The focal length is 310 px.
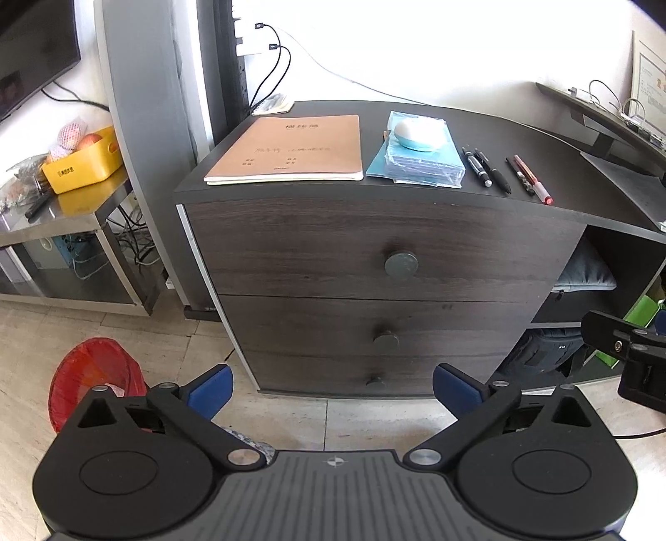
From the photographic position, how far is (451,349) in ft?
1.736

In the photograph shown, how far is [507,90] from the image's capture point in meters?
0.563

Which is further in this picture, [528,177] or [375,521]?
[528,177]

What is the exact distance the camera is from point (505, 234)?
339 mm

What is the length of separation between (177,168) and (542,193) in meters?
0.652

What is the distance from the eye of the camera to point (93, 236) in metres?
0.900

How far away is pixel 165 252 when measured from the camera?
0.734 metres

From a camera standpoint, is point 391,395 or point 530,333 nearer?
point 530,333

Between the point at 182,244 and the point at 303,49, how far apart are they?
0.561 metres

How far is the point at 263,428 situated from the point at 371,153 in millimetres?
649

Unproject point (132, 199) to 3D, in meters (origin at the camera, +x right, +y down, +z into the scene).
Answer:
(-0.678, -0.294, 0.833)

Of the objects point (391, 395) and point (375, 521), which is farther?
point (391, 395)

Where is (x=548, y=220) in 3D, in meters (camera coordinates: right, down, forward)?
(0.267, -0.086, 0.314)

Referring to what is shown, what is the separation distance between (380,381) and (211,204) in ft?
1.540

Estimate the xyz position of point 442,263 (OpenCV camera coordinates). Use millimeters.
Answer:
(139, -33, 385)

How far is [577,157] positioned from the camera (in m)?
0.461

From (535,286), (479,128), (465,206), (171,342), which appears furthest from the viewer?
(171,342)

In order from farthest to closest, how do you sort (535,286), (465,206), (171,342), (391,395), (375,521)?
(171,342)
(391,395)
(535,286)
(465,206)
(375,521)

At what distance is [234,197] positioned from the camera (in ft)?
1.093

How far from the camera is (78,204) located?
53.9 cm

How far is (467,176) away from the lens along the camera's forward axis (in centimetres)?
33.5

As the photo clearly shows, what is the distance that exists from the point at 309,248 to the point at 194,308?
66.7 cm

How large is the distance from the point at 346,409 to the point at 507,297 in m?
0.475
